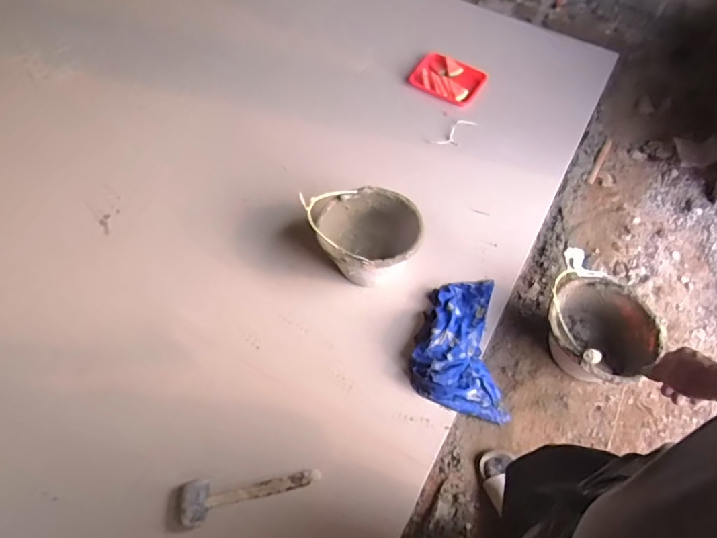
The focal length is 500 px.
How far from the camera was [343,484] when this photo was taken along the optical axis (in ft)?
3.977

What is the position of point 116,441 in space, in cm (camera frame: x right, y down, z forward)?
(-57.0, 40.6, 129.3)

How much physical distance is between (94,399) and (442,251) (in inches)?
38.67

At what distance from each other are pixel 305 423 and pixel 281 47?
1.247 metres

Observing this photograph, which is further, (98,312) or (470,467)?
(98,312)

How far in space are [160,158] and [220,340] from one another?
0.722m

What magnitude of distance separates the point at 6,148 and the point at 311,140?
953 millimetres

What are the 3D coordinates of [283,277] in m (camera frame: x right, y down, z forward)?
(-0.205, 0.019, 1.452)

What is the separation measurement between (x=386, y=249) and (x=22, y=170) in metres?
1.164

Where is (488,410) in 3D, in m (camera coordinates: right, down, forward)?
(0.337, 0.355, 1.263)

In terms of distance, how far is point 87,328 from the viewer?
1401 mm

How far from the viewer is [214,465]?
124.0 centimetres

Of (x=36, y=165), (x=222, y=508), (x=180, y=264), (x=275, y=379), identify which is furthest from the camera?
(x=36, y=165)

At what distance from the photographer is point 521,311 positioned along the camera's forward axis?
1399 millimetres

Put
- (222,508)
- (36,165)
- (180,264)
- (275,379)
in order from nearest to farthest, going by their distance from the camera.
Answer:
(222,508) < (275,379) < (180,264) < (36,165)

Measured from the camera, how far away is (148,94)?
5.903 ft

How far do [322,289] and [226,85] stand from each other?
0.847 m

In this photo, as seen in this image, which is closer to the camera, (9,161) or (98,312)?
(98,312)

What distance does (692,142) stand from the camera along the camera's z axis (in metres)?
1.567

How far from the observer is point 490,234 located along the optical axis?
149.3cm

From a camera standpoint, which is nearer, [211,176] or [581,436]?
[581,436]

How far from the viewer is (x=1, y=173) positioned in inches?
64.17

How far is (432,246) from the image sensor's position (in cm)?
145.3
